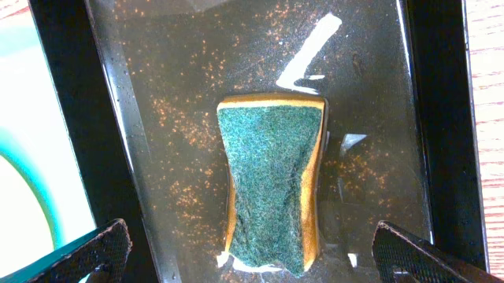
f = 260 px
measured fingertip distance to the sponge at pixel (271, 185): 3.6 cm
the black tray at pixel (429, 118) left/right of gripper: right
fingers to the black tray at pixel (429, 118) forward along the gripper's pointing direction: 4.9 cm
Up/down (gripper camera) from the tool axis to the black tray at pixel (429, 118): up
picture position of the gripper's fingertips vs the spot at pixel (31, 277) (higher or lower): higher
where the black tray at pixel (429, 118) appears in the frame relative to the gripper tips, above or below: above
